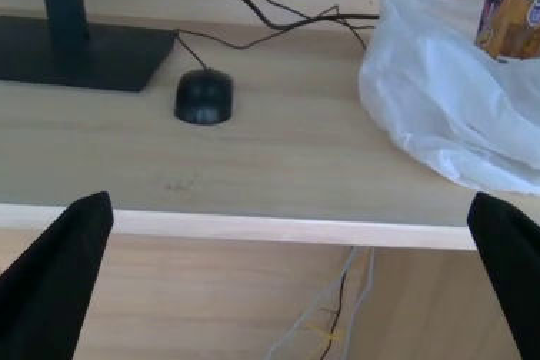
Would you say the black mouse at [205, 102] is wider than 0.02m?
Yes

